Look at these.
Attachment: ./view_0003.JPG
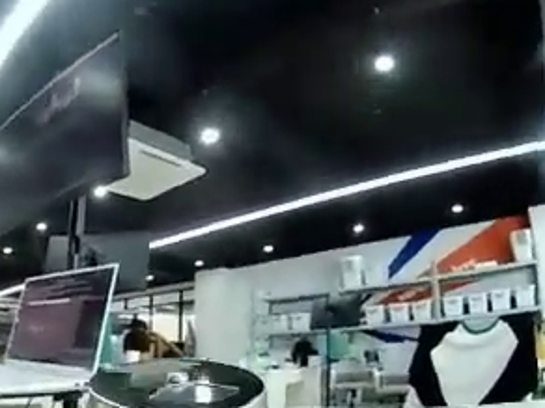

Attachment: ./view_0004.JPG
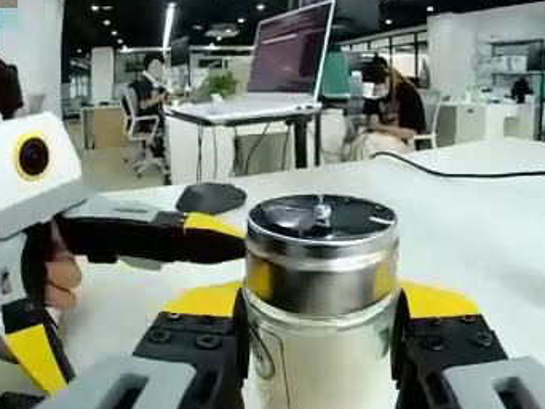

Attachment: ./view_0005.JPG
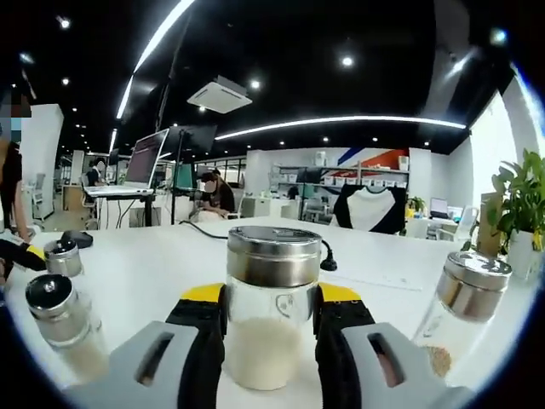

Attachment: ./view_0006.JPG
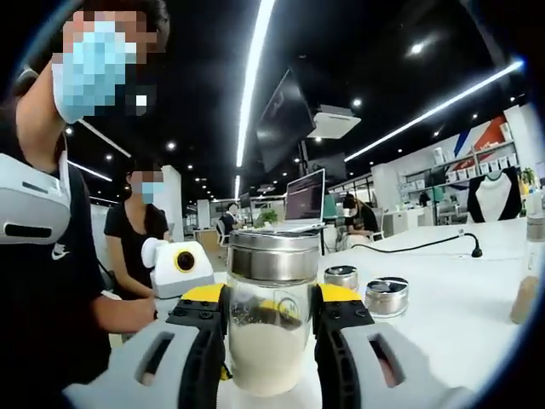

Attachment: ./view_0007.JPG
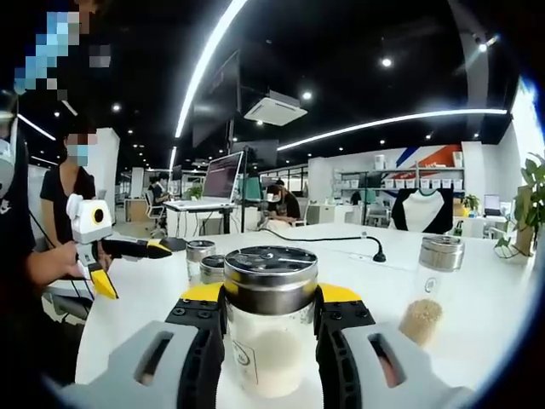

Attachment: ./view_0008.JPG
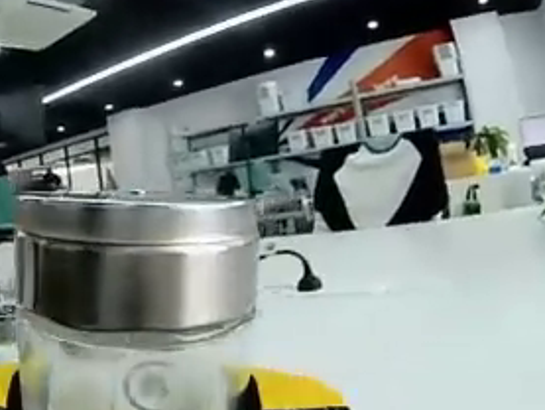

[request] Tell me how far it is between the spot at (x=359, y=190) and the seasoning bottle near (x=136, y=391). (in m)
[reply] approximately 1.27 m
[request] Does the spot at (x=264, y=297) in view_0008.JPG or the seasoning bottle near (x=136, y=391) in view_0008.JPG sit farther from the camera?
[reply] the spot at (x=264, y=297) in view_0008.JPG
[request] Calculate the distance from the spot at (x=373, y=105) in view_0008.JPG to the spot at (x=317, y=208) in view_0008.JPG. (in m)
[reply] approximately 4.10 m
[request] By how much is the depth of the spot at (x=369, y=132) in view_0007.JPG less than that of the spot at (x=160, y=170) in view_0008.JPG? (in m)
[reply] 1.84 m
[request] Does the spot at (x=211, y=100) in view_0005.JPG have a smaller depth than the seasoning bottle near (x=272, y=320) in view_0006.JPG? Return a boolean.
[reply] false
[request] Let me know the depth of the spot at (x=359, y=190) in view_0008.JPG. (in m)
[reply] approximately 1.30 m
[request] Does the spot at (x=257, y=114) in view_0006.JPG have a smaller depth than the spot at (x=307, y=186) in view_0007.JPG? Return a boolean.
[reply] true
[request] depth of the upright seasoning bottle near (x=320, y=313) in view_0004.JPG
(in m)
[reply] approximately 0.08 m
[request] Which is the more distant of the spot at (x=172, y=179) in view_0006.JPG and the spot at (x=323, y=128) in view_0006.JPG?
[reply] the spot at (x=172, y=179) in view_0006.JPG
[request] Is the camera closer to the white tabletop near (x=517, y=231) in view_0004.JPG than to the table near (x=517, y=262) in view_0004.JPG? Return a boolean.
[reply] false
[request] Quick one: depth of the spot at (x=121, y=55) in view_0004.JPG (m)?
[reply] approximately 5.57 m
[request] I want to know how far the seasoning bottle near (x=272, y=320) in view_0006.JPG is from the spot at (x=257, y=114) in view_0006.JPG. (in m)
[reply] approximately 3.71 m
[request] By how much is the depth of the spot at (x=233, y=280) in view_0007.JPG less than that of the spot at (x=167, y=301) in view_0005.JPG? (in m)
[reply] 0.09 m
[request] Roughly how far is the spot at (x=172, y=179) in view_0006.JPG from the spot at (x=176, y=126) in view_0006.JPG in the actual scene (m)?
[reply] approximately 2.01 m
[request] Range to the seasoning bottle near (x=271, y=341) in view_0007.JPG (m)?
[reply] approximately 0.08 m
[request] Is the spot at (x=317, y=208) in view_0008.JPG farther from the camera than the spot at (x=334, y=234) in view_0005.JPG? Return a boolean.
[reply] true
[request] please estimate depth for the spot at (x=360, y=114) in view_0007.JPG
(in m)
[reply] approximately 3.46 m
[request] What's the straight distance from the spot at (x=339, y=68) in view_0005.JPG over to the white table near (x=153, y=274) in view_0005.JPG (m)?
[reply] approximately 3.26 m
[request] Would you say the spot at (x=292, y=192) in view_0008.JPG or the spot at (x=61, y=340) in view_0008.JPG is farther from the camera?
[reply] the spot at (x=292, y=192) in view_0008.JPG
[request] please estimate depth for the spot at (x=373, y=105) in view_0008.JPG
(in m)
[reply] approximately 5.13 m
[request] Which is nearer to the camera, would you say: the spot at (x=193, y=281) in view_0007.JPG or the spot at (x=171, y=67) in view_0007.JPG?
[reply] the spot at (x=193, y=281) in view_0007.JPG
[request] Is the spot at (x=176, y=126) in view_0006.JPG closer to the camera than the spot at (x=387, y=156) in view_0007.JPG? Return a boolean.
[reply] true
